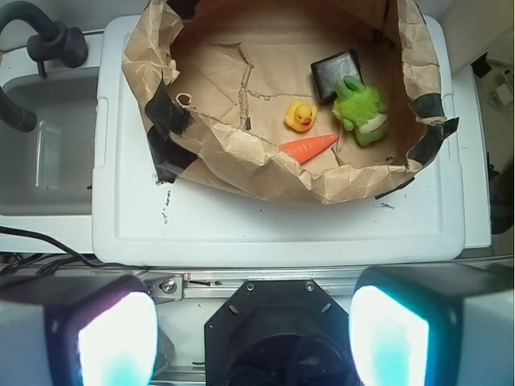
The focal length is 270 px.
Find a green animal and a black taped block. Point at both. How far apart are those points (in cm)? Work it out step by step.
Green animal: at (360, 108), depth ≈ 26.6 cm
Black taped block: at (327, 70), depth ≈ 27.7 cm
Gap across the image ≈ 5.4 cm
Depth gap = 27.7 − 26.6 = 1.1 cm
Straight-line distance = √(gap across the image² + depth gap²) = √(5.4² + 1.1²) = 5.5 cm
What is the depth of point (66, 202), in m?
0.30
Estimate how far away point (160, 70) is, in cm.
20.0
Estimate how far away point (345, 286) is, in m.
0.28
